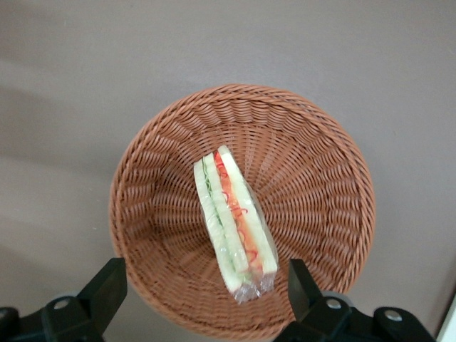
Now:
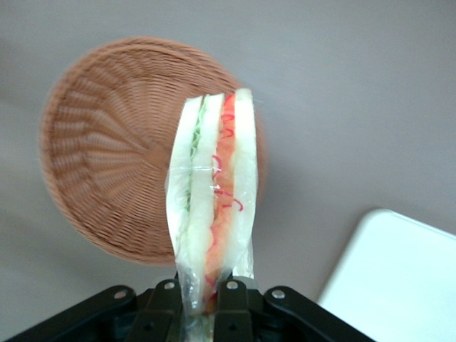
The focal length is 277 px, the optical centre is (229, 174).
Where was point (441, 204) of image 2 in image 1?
out of view
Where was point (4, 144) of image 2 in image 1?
[55, 217]
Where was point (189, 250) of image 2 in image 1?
moved
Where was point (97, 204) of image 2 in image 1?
[171, 274]
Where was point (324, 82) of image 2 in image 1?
[412, 111]
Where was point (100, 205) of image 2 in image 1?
[174, 275]
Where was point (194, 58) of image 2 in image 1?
[287, 103]
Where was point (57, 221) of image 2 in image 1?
hidden
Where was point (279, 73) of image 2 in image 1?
[363, 107]
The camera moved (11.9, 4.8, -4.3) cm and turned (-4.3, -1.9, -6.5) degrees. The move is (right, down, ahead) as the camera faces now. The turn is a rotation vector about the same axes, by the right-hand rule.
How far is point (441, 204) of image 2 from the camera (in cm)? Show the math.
Same point in image 1: out of view, so can't triangulate
Depth by eye ~ 39.8 cm
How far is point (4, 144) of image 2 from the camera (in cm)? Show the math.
Same point in image 1: (55, 217)
Lens distortion: small
Without the rotation = (55, 217) rotated by (4.3, 1.9, 6.5) degrees = (66, 176)
Disparity in x = 66 - 4 = 62 px
Pixels from centre = 66 - 229 = -163 px
Depth = (focal length * move right - pixels from centre * move ahead) / disparity = (277 * 11.9 - (-163) * (-4.3)) / 62 = (3296.3 - 700.9) / 62 = 2595.4 / 62 = 41.9 cm
